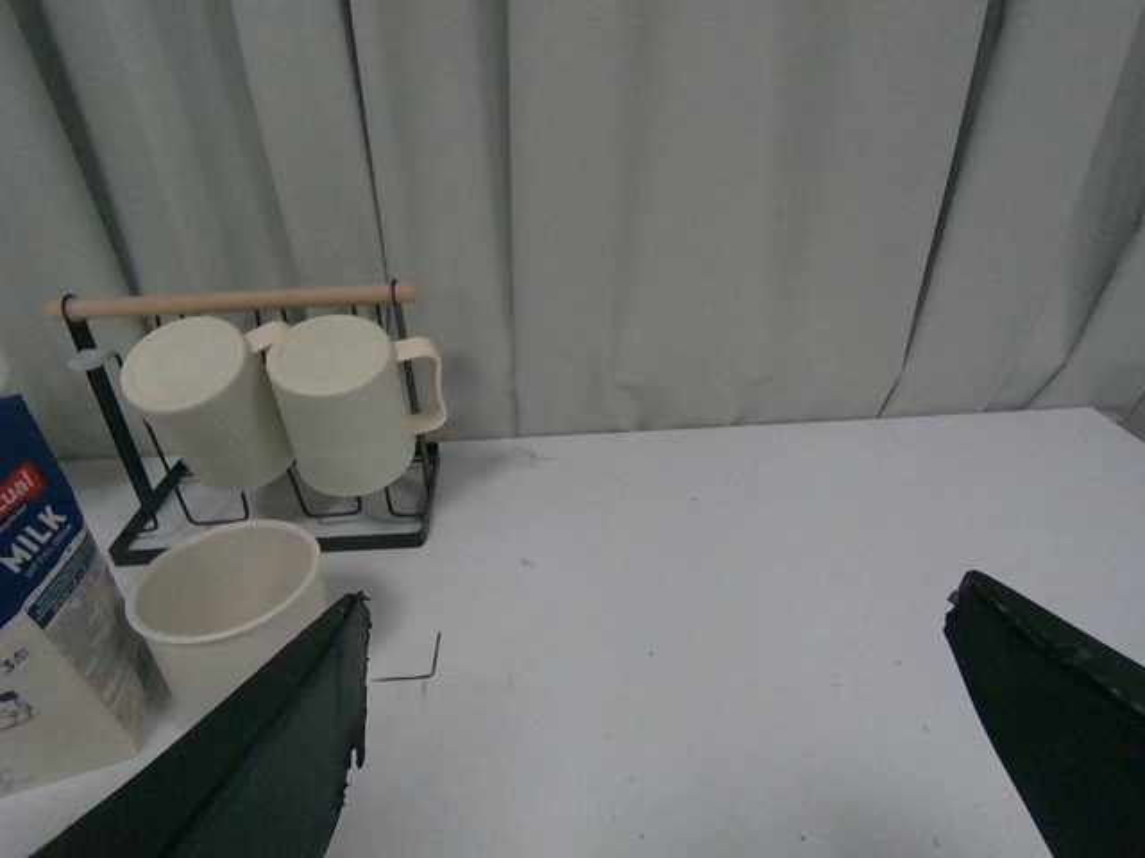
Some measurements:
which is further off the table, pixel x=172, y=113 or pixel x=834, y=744 Pixel x=172, y=113.
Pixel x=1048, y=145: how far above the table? 10.1 inches.
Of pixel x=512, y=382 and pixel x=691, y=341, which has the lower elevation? Pixel x=512, y=382.
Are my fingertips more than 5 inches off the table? Yes.
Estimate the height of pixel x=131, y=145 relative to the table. 10.7 inches.
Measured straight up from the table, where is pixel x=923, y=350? 3.3 inches.
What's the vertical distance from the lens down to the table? 13.2 inches.
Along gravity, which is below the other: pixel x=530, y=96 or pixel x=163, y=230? Pixel x=163, y=230.
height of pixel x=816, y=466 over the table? 0.0 inches.
